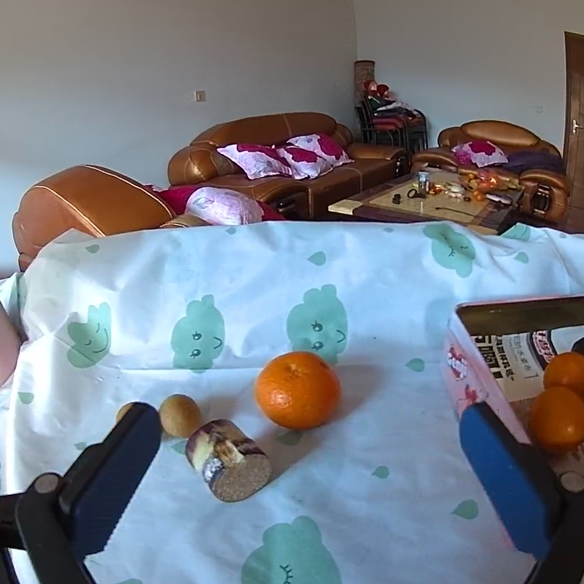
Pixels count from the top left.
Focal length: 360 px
Does the small orange seen at [297, 390] have a width larger than 1 inch?

Yes

Please state whether the white cloth seen at [373, 553] is down or up from the small orange seen at [297, 390] in the image frame.

Down

